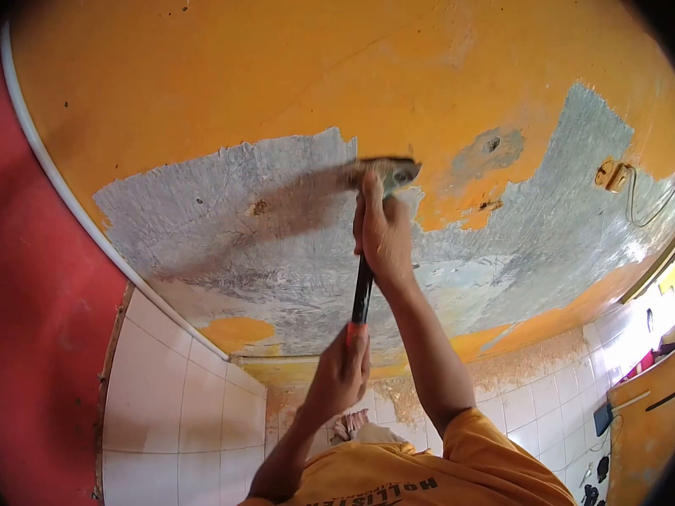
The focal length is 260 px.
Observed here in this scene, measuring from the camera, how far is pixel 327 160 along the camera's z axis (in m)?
0.311

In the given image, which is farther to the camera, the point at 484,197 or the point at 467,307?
the point at 467,307

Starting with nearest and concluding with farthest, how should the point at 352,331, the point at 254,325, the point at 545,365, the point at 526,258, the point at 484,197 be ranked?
the point at 352,331, the point at 484,197, the point at 526,258, the point at 254,325, the point at 545,365

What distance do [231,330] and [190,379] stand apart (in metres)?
0.212

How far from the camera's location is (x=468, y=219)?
1.349ft

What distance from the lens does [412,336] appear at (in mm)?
309

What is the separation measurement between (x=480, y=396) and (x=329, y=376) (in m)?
1.622

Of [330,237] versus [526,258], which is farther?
[526,258]

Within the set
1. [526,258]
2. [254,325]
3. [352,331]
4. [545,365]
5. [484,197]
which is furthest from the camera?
[545,365]

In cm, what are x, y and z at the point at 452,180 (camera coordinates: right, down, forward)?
(16.8, -10.6, 34.2)

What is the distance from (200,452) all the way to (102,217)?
75.3cm

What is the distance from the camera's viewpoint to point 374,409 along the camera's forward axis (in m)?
1.366

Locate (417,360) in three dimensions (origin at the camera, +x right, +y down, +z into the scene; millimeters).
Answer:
(110, 145, 320)

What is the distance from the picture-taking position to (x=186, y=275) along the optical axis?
48.1 centimetres

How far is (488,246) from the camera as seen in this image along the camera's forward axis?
18.97 inches

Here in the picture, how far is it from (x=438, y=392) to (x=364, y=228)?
0.251m

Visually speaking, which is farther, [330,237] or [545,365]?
[545,365]

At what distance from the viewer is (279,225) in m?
0.398

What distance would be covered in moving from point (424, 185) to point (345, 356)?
256 millimetres

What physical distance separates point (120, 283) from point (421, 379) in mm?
601

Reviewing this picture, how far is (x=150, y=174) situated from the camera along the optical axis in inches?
11.16

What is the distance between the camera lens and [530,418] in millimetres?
1168

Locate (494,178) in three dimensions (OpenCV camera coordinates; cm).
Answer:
(24.7, -11.8, 34.2)
